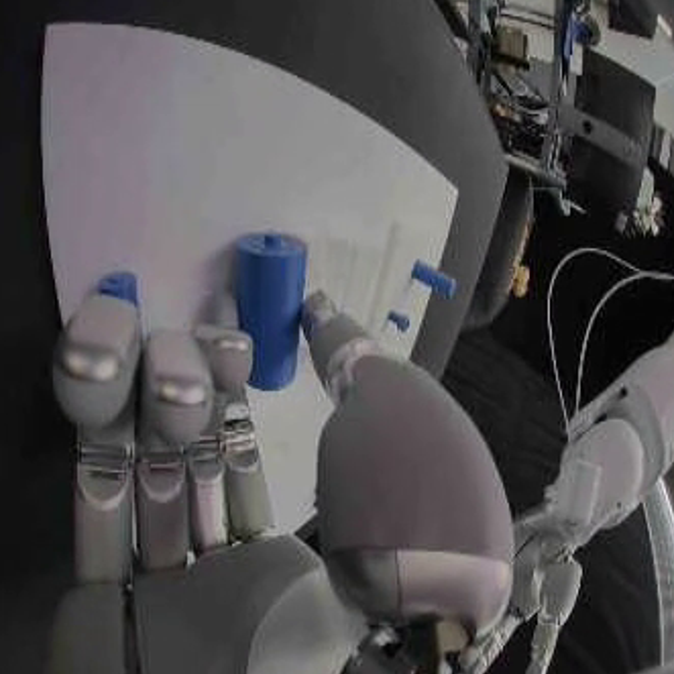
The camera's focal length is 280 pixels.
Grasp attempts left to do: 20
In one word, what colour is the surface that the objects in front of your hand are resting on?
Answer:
White
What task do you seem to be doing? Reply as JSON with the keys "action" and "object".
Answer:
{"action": "grasping", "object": "blue cylinder"}
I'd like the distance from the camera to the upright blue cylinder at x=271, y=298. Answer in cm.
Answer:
11.5 centimeters
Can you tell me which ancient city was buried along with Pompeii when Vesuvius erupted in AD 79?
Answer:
Herculaneum was also buried by the eruption of Vesuvius in AD 79.
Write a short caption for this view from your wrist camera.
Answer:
Robot hand reaching around a blue cylinder
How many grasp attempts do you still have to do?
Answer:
20 grasp attempts
